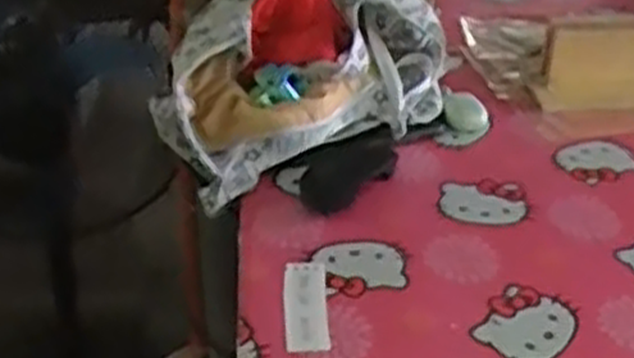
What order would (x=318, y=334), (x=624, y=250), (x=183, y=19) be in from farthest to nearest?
1. (x=183, y=19)
2. (x=624, y=250)
3. (x=318, y=334)

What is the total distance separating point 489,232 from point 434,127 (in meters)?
0.17

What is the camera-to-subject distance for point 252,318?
2.310 feet

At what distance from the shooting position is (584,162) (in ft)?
3.01

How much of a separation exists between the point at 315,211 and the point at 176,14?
300 mm

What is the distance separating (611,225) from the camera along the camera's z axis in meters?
0.83

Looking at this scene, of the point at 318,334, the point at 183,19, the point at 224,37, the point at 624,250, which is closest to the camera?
the point at 318,334

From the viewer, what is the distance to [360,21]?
3.063 ft

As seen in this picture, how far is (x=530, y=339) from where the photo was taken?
27.44 inches

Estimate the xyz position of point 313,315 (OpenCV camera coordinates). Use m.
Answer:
(-0.003, 0.102, 0.723)

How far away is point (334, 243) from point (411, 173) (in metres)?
0.12

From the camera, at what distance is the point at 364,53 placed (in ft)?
3.05

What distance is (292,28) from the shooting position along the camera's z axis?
95.7cm

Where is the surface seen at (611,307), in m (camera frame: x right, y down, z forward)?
(0.226, 0.098, 0.732)

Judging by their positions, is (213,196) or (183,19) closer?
(213,196)

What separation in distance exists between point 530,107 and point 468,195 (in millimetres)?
216

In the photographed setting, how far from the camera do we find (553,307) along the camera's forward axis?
0.73m

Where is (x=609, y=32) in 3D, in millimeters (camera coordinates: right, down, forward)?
(314, -157, 1035)

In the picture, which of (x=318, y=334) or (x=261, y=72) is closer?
(x=318, y=334)

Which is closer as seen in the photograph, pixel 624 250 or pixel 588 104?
pixel 624 250

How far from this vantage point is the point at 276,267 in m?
0.78

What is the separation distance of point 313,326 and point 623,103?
50.1 centimetres

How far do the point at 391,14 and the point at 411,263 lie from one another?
0.29 m
